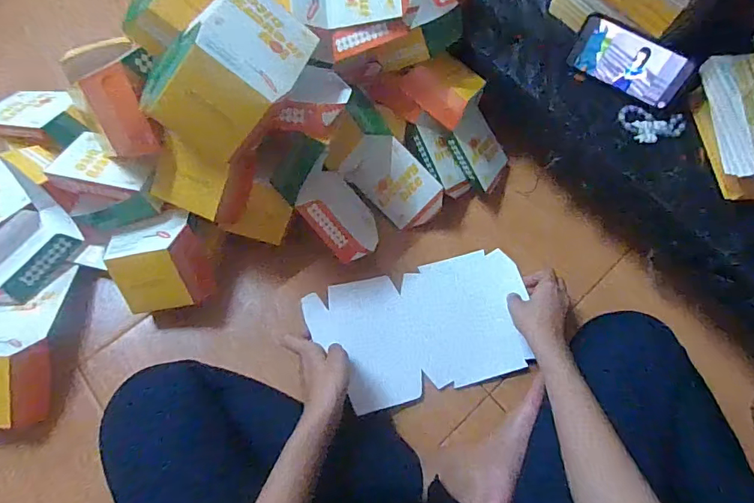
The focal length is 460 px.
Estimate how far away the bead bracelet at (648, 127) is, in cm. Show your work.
Edges: (617, 117), (685, 130)
Real span ≈ 9.7 cm
Span in the image = √((685 − 617)² + (130 − 117)²) = 69 px
Distance = focal length × real span ÷ span in the image = 460 × 9.7 ÷ 69 = 64.7 cm
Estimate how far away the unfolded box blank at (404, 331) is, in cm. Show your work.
Edges: (312, 339), (525, 287)
Real span ≈ 31.2 cm
Span in the image = √((525 − 312)² + (339 − 287)²) = 219 px
Distance = focal length × real span ÷ span in the image = 460 × 31.2 ÷ 219 = 65.5 cm
